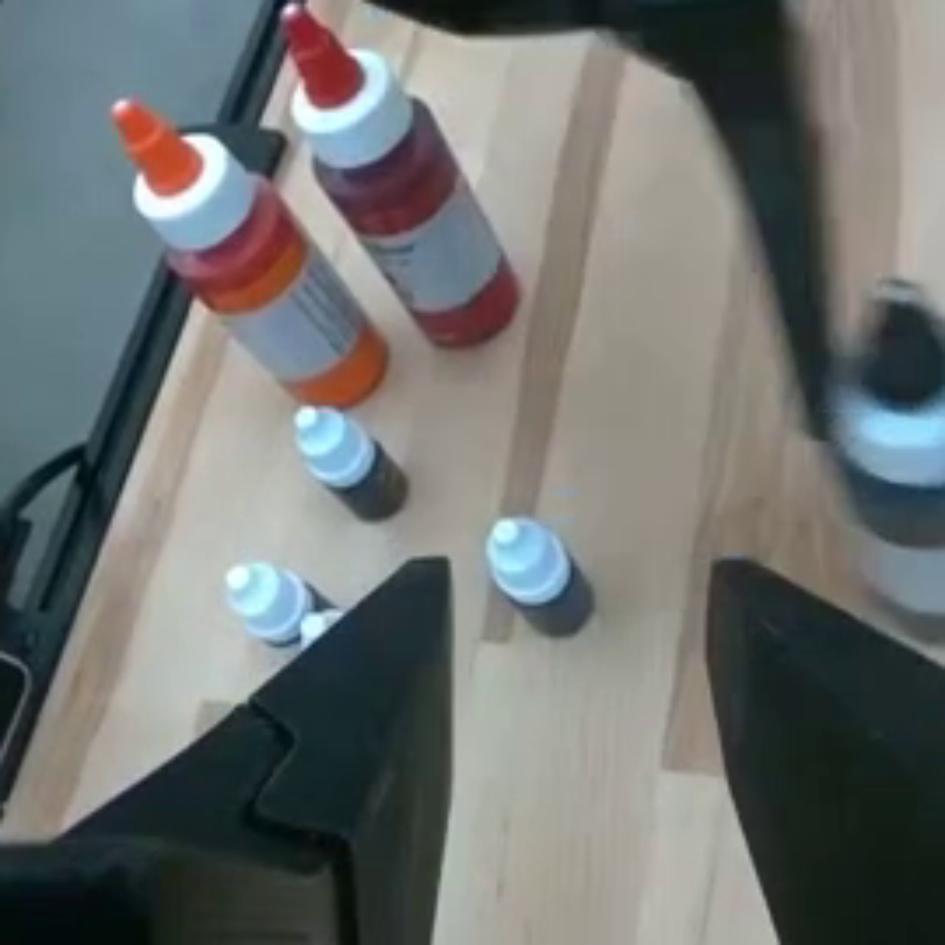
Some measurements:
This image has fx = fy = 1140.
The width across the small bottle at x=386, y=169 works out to 3.3 centimeters.
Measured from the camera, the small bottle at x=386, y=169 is 28.7 centimeters away.
